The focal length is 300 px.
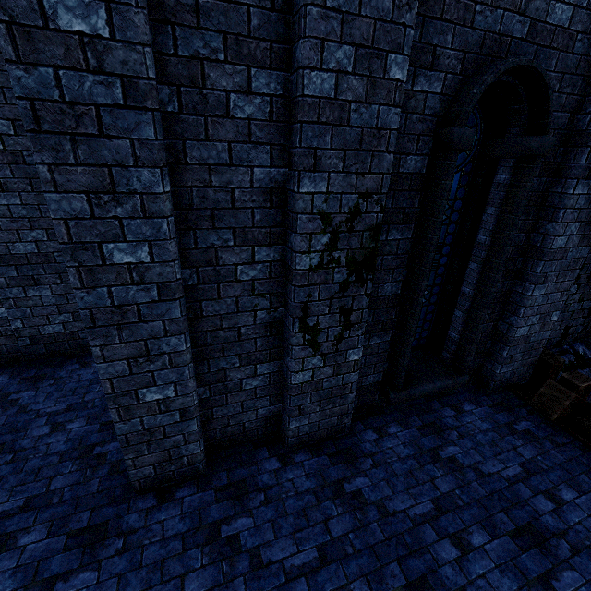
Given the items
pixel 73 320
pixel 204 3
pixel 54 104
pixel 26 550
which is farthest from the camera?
pixel 73 320

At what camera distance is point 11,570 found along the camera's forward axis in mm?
2830

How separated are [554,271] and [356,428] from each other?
3824mm

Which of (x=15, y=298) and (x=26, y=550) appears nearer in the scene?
(x=26, y=550)

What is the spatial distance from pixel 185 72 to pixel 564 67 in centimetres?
421

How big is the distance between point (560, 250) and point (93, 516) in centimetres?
691

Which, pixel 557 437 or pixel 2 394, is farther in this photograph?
pixel 2 394

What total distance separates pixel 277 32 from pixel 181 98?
0.94m

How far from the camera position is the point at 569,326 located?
5.87 meters

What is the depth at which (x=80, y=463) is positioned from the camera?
3824 mm

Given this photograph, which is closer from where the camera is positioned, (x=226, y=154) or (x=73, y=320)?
(x=226, y=154)

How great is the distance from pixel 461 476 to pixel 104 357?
176 inches

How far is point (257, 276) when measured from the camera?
320cm

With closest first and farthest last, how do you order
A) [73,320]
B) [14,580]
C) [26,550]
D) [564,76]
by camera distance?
[14,580] < [26,550] < [564,76] < [73,320]

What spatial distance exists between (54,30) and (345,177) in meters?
2.22

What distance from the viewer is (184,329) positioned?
2871 mm

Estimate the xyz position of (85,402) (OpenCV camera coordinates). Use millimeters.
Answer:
(-3377, 1714, 4750)

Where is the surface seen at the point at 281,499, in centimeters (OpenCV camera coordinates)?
(-17, 242, 352)

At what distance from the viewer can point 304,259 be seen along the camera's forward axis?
298 cm

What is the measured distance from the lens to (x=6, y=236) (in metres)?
4.73

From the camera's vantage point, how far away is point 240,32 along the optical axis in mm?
2309

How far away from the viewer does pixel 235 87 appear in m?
2.44

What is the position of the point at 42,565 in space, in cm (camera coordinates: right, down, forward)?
(-246, 262, 287)
